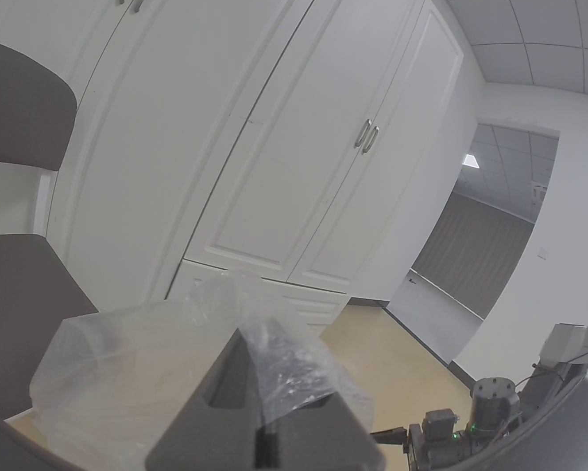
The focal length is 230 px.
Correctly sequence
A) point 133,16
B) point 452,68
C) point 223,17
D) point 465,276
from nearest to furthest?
point 133,16
point 223,17
point 452,68
point 465,276

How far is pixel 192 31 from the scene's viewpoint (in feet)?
1.223

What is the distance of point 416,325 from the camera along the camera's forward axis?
2602mm

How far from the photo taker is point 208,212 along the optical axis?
0.610 metres

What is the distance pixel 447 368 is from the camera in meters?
1.866

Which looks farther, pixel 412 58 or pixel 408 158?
pixel 408 158

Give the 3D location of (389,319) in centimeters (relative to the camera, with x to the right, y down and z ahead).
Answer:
(103.3, 91.0, 237.4)

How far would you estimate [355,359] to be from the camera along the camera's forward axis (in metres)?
1.427

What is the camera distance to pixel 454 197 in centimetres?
599.6

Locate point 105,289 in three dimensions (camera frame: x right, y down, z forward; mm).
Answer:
(-566, 186, 562)

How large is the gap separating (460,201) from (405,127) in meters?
6.944

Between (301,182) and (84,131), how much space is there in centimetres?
62.0

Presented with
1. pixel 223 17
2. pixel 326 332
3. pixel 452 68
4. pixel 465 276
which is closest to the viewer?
pixel 223 17

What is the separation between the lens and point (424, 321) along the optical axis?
2.931 metres

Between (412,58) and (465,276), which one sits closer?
(412,58)

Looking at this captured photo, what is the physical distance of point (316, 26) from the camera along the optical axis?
1.616ft

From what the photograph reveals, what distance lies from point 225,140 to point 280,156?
16.9 centimetres

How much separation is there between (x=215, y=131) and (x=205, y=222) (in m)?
0.255

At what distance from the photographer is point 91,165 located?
40.6 centimetres

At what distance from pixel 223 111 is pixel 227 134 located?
0.062 m

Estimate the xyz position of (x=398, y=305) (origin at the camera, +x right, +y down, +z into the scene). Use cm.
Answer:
(142.2, 96.6, 299.9)

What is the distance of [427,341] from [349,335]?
4.196ft

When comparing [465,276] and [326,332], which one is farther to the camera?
[465,276]
